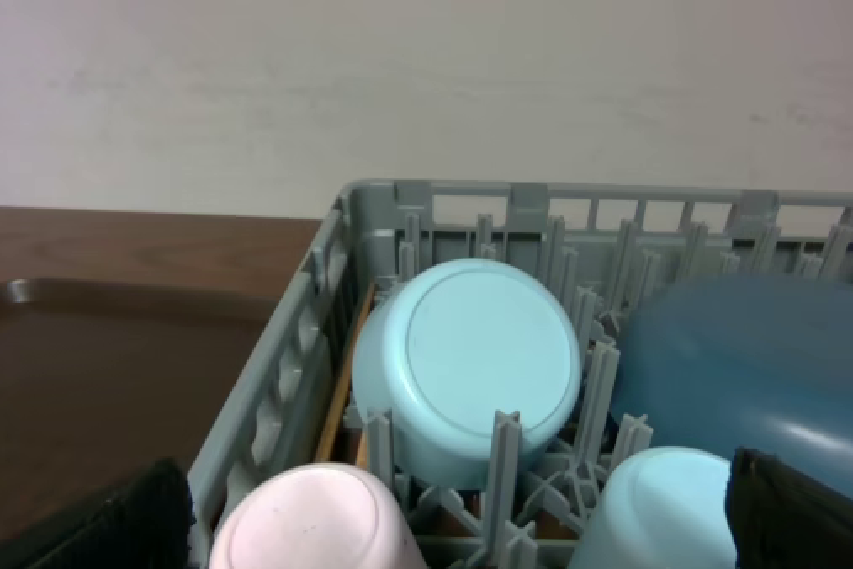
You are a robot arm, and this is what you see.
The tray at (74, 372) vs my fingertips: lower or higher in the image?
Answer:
Higher
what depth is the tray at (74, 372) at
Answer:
About 0.377 m
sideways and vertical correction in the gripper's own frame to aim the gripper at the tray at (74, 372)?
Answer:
Left 0.260 m; down 0.131 m
